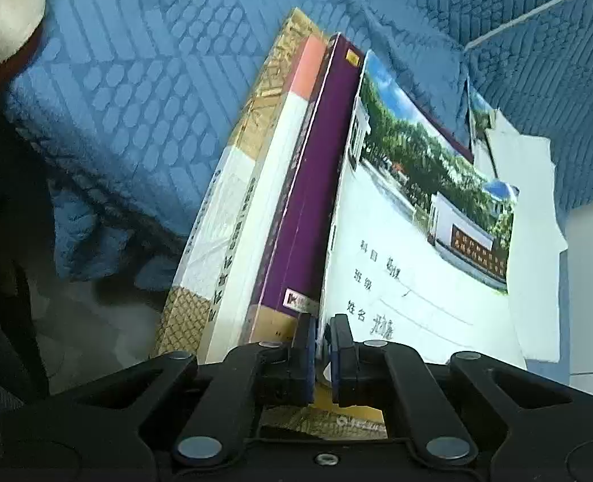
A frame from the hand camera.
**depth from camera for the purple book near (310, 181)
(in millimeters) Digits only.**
212

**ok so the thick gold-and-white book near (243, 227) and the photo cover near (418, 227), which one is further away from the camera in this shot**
photo cover

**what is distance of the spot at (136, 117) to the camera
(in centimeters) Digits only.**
19.2

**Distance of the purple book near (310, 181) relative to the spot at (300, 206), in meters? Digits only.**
0.015

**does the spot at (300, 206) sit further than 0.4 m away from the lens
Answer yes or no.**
no

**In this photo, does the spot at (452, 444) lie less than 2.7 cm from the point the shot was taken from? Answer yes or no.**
no

